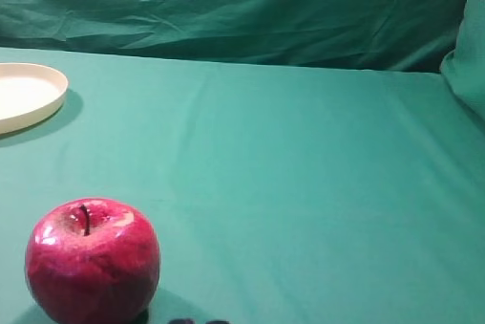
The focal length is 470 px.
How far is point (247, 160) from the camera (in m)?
0.461
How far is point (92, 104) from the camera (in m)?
0.567
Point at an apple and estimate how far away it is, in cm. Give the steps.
Location: (93, 250)
Endpoints: (25, 264), (159, 264)
Size in pixels = 159 - 25 = 134 px
True size ≈ 7.6 cm
Distance from the camera = focal length · true size / size in pixels = 470 · 7.6 / 134 = 26.7 cm
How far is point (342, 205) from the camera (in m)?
0.398
